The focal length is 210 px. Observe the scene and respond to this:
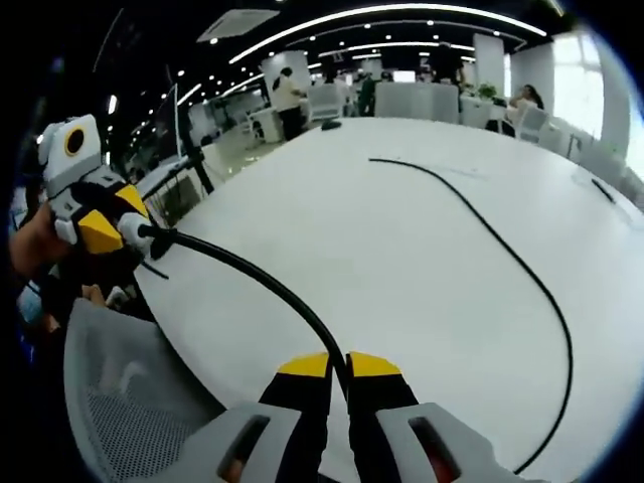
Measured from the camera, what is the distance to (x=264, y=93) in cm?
451.5

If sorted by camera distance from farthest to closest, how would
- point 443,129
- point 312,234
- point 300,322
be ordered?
point 443,129 → point 312,234 → point 300,322

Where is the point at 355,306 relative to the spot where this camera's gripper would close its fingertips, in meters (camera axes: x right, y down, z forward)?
(0.023, 0.001, 0.107)

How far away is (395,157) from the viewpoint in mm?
509

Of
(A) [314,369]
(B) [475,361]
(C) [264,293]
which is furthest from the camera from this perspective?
(C) [264,293]

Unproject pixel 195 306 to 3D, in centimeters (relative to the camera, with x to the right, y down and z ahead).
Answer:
(-20.9, 8.6, 27.2)

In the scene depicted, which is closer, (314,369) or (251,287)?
(314,369)

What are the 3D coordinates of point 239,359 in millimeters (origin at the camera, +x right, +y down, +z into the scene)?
(-104, 125, 205)

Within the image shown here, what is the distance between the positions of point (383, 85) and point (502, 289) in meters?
1.175

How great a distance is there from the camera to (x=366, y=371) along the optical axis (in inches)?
3.16

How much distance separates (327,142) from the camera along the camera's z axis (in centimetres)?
71.0

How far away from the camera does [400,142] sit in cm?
59.7

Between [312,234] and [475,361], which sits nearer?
[475,361]

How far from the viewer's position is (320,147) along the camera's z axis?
670mm

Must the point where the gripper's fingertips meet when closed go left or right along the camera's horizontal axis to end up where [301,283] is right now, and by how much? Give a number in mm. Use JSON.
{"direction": "left", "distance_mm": 43}

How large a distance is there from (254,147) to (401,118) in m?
4.145

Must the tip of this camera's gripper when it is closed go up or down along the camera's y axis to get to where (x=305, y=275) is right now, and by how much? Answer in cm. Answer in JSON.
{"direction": "up", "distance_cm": 2.9}

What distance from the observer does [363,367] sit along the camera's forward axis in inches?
3.33

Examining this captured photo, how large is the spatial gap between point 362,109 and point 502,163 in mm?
2508

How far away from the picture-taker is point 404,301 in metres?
0.223

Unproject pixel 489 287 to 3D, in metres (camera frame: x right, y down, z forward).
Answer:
(0.193, 0.045, 0.205)

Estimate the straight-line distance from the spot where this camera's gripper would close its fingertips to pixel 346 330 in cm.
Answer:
9.2

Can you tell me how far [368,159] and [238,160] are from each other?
3.961 meters

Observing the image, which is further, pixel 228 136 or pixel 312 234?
pixel 228 136

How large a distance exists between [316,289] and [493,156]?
65.0 cm

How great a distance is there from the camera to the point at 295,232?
0.349m

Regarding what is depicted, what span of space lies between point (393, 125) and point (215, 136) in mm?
5518
